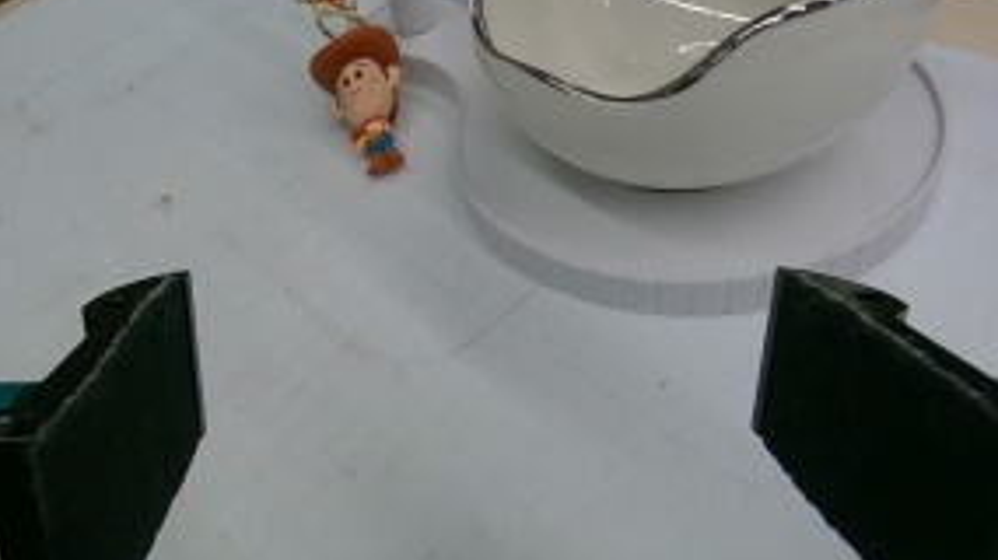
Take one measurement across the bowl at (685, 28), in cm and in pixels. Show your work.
Physical size ~ 12.3 cm
Endpoints: (474, 28), (926, 28)
Apparent size = 926 - 474 = 452 px
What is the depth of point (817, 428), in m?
0.088
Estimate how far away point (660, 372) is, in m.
0.224
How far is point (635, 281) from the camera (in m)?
0.234
